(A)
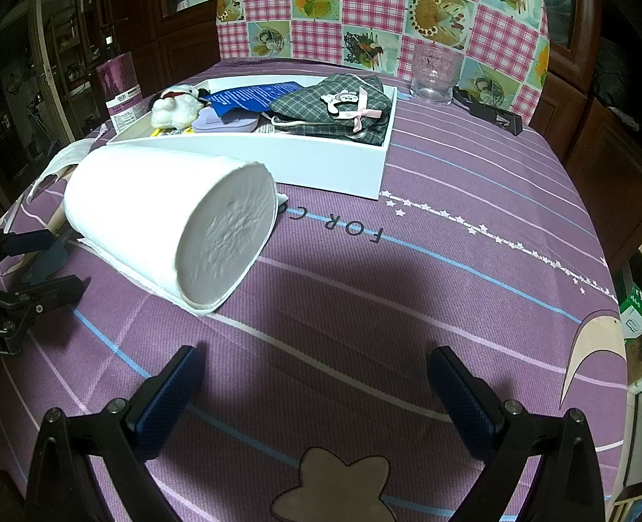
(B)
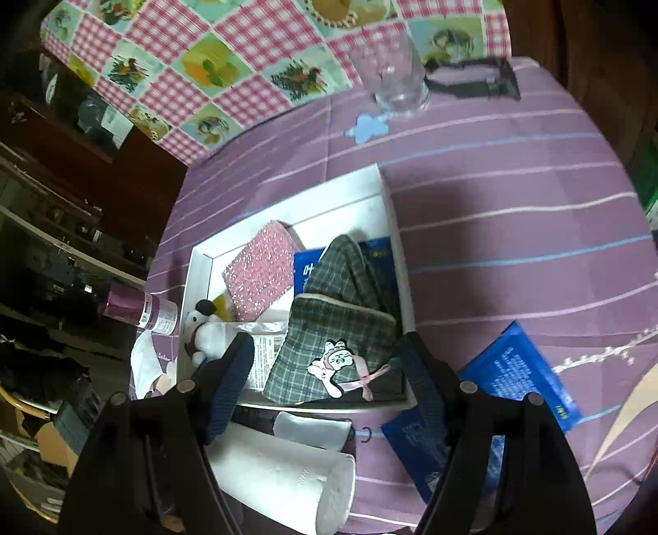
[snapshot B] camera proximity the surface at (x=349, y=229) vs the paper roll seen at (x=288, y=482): paper roll seen at (x=288, y=482)
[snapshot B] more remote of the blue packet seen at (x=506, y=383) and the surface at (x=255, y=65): surface at (x=255, y=65)
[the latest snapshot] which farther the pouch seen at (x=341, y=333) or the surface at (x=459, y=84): surface at (x=459, y=84)
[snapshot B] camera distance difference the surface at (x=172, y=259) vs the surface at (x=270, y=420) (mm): 236
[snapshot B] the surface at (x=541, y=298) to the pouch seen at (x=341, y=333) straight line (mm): 150
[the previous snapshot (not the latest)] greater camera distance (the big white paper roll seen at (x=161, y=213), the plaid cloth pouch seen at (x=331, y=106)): plaid cloth pouch
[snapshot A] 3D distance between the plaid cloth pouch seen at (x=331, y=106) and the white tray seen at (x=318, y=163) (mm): 66
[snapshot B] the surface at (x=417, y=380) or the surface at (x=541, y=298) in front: surface at (x=417, y=380)
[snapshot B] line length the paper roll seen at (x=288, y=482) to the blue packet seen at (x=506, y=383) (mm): 160
